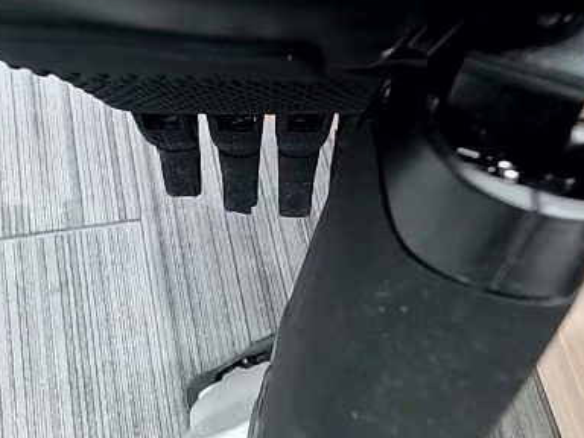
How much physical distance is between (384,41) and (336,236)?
0.083 feet

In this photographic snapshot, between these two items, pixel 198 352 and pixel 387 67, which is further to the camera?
pixel 198 352

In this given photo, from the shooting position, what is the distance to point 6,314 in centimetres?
56.3

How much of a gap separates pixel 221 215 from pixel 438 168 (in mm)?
605

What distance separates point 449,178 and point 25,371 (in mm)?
629

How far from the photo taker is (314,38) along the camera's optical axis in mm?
55

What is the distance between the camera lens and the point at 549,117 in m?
0.05

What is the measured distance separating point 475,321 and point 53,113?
2.332 feet

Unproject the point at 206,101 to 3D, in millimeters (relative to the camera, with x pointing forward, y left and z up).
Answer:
(78, 15, 20)

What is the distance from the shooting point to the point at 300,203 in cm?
18.1

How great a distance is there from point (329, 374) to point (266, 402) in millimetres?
19

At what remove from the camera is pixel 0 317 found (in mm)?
562

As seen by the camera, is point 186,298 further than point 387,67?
Yes

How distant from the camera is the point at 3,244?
1.918ft

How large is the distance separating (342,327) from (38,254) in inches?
24.60

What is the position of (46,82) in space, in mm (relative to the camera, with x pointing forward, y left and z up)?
(655, 359, 199)

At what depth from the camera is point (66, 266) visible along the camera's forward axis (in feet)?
1.94

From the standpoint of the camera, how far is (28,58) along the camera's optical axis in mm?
60

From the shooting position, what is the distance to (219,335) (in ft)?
1.97

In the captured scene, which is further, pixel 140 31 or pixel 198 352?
pixel 198 352

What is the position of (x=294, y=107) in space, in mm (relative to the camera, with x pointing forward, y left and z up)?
(79, 0, 19)
